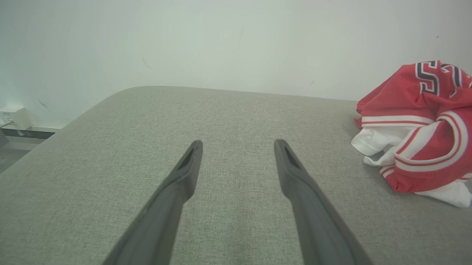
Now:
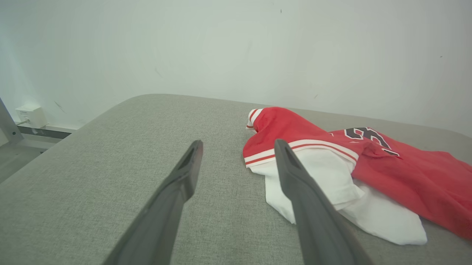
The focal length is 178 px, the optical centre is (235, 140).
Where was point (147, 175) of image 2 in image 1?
[141, 171]
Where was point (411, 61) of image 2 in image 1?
[407, 43]
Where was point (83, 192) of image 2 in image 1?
[71, 194]
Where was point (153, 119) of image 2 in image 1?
[144, 112]
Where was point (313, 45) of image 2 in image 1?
[308, 28]
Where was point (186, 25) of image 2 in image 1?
[174, 12]
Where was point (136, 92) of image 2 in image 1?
[124, 86]
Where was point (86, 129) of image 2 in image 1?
[71, 126]
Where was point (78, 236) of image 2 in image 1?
[68, 243]
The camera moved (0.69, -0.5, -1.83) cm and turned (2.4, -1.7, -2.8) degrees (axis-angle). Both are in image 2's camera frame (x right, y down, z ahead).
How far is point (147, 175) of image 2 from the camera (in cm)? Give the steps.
In image 1: (141, 171)
Lens distortion: small
With the camera's turn undone = (141, 171) rotated by (-2.4, 1.7, 2.8) degrees = (145, 174)
Disparity in x = 145 - 147 = -2 px, too small to triangulate
Depth ≈ 24.1 cm
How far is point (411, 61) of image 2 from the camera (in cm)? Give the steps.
In image 1: (407, 43)
Lens distortion: too large to triangulate
Depth ≈ 55.8 cm
